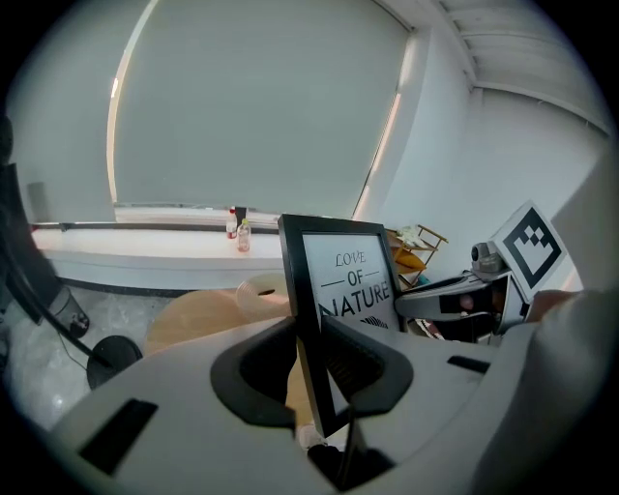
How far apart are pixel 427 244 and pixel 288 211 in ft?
4.675

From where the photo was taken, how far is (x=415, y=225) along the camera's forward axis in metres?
1.525

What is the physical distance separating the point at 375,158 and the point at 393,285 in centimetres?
134.2

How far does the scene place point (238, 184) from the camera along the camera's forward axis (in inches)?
34.00

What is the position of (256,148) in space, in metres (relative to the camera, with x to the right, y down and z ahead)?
(-0.333, -0.598, 0.784)

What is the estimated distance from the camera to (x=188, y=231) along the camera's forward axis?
95.5 centimetres

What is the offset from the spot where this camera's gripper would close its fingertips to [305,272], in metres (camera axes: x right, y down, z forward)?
(-0.012, -0.030, 0.011)

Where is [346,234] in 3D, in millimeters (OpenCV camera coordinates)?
(37, -10, 146)

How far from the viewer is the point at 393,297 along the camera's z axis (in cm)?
15.6

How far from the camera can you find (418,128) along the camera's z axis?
0.828m

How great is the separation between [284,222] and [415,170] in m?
1.494

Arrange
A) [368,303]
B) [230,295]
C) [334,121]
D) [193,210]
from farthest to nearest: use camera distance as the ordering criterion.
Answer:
[193,210]
[334,121]
[230,295]
[368,303]

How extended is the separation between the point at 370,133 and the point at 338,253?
1318 millimetres

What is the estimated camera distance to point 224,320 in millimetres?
462

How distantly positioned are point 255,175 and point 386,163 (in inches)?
40.79

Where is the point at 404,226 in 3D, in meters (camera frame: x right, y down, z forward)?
(1.031, -0.196, 1.439)

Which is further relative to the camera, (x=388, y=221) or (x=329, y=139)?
(x=388, y=221)

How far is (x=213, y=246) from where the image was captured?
3.002ft

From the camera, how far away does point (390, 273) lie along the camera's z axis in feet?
0.528

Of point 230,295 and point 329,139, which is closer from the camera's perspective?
point 230,295

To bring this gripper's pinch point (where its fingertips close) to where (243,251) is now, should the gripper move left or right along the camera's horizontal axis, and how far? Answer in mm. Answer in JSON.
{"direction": "left", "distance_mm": 467}

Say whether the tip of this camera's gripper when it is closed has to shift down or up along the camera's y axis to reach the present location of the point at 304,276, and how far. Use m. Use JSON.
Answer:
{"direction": "up", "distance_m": 0.027}

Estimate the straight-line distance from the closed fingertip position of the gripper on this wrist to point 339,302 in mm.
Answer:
26

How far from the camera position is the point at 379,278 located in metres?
0.153

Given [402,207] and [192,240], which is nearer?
[192,240]

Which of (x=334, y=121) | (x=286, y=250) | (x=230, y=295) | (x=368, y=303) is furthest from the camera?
(x=334, y=121)

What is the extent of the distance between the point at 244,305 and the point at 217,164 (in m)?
0.833
